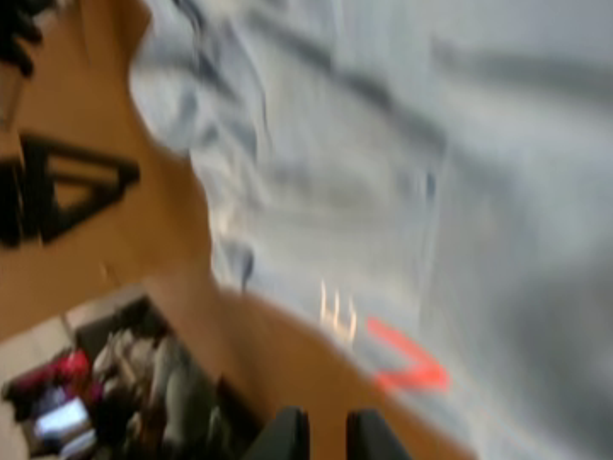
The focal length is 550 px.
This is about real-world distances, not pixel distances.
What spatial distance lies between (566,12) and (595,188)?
0.142 feet

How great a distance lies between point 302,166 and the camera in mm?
267

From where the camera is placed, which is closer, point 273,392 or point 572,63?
point 572,63

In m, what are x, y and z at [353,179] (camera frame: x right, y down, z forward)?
(0.020, -0.021, 0.236)

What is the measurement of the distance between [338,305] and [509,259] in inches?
5.35

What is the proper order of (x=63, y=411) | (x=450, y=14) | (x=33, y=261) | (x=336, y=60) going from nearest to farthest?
(x=450, y=14) < (x=336, y=60) < (x=33, y=261) < (x=63, y=411)

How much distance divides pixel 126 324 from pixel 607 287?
11.309 ft

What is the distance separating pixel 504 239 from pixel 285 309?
0.23m

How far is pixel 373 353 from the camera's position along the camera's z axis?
28.3cm

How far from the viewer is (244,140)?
0.962 ft

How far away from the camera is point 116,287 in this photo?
1.04 meters

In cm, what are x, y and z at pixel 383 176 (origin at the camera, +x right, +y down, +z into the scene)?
(3.1, -2.1, 21.6)

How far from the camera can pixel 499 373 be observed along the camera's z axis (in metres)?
0.20

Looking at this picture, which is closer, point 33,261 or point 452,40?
point 452,40

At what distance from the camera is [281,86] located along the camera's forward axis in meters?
0.26

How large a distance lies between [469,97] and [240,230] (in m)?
0.19

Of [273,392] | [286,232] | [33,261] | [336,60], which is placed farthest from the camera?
[33,261]

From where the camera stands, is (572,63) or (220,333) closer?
(572,63)

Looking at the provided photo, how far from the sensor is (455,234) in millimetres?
192

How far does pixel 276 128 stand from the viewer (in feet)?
0.91

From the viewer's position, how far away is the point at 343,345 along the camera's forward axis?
311 mm

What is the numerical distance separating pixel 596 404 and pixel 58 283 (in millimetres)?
969

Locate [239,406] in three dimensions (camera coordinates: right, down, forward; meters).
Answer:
(-0.079, 0.209, 0.656)
